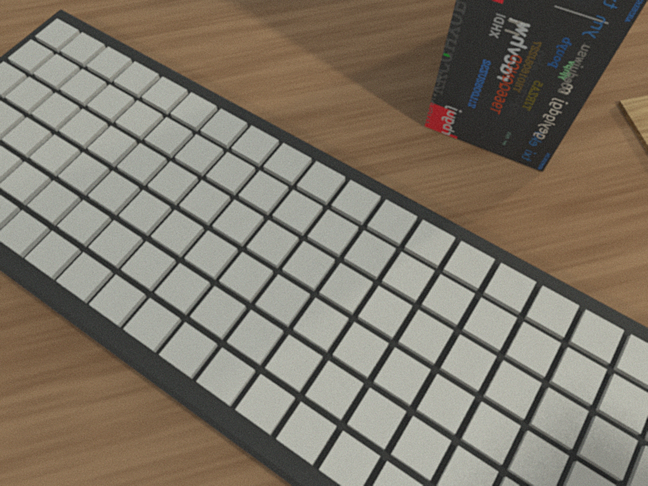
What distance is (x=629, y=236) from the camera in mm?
266

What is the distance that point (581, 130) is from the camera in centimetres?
29.5

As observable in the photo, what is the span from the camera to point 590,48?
215mm

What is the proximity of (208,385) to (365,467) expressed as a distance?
0.217 ft

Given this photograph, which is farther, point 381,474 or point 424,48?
point 424,48

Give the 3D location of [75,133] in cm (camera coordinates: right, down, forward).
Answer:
(-12.0, -5.3, 27.0)

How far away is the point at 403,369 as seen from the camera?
0.217 metres

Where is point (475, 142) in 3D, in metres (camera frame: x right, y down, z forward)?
(0.078, -0.052, 0.287)

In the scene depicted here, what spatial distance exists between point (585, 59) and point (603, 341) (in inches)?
4.39

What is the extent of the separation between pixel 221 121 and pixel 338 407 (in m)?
0.147

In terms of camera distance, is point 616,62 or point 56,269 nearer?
point 56,269

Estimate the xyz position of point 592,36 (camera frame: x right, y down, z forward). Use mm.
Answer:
(101, -78, 210)

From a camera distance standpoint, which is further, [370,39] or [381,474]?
[370,39]

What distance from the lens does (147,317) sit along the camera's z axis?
0.227 m

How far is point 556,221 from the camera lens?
0.886 feet

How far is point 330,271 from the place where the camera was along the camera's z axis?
240 millimetres

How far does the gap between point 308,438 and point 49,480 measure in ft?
0.342

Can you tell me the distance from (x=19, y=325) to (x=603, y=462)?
0.243m

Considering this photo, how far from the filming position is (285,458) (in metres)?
0.206

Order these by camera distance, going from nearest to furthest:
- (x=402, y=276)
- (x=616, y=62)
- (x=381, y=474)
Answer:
(x=381, y=474), (x=402, y=276), (x=616, y=62)

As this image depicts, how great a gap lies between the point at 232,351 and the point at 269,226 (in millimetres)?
57

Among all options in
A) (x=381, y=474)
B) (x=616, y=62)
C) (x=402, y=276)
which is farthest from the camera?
(x=616, y=62)

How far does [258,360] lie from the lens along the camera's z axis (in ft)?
0.719
